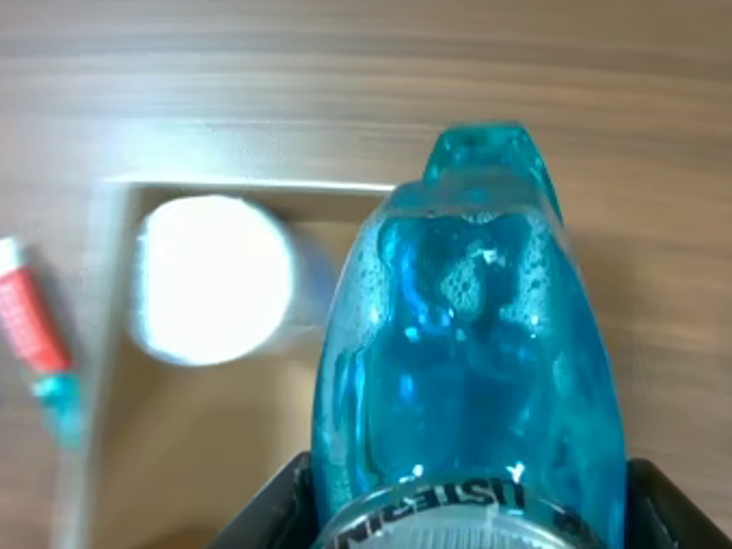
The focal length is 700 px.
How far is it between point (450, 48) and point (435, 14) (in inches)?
0.97

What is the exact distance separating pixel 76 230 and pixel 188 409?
144mm

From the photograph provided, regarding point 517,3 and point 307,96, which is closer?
point 517,3

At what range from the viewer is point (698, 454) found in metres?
0.351

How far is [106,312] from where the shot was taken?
1.142 feet

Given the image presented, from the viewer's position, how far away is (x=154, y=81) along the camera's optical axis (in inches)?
18.47

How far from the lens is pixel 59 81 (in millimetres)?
490

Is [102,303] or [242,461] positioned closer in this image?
[102,303]

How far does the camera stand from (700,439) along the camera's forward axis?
351mm

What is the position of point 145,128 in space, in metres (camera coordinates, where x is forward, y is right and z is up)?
(0.468, -0.136, 0.093)

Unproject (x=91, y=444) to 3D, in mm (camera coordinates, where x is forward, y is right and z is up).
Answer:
(342, -119, -75)

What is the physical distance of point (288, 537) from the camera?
0.073m

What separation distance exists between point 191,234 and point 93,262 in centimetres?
13.8

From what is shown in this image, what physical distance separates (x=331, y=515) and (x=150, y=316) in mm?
302

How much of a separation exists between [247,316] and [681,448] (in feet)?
0.762

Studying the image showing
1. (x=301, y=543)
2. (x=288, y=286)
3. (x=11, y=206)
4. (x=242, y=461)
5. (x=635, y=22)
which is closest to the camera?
(x=301, y=543)

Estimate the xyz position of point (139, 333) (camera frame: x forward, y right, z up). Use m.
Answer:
(0.369, -0.108, -0.028)

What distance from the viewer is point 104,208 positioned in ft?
1.543

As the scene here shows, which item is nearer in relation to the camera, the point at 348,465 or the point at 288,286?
the point at 348,465

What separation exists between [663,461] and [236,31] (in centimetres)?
36.2

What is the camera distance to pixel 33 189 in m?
0.487

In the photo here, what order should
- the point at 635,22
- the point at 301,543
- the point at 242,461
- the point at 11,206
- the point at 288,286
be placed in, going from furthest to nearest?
1. the point at 11,206
2. the point at 242,461
3. the point at 635,22
4. the point at 288,286
5. the point at 301,543

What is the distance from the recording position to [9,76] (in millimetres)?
502
